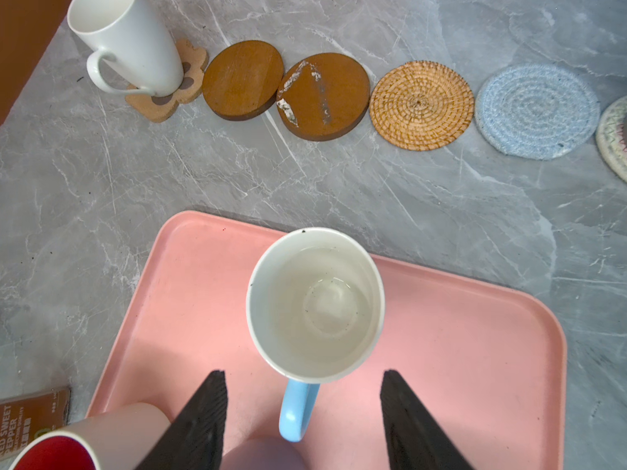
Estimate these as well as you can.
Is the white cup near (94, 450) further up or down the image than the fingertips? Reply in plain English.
In the image, the white cup near (94, 450) appears further down.
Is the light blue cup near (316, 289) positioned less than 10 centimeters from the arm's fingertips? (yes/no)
No
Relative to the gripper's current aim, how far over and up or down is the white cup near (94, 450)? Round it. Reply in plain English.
Aiming the tool tip at the white cup near (94, 450) without moving forward requires 14 centimeters to the left and 12 centimeters down.
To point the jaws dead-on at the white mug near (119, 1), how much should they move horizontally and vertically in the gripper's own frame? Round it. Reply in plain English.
The sideways and vertical offset from the gripper's axis to the white mug near (119, 1) is 21 centimeters to the left and 16 centimeters up.
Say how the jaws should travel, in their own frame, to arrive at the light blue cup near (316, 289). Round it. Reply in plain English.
The fingertips will meet the light blue cup near (316, 289) after a gripper-frame move of 1 centimeter to the right, 8 centimeters down and 15 centimeters forward.
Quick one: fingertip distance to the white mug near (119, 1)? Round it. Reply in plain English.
Measured at the fingertips, my distance to the white mug near (119, 1) is 42 centimeters.
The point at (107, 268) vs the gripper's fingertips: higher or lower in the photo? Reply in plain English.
The point at (107, 268) is higher in the photo.
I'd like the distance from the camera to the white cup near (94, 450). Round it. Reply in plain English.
The white cup near (94, 450) sits 19 centimeters from the camera.
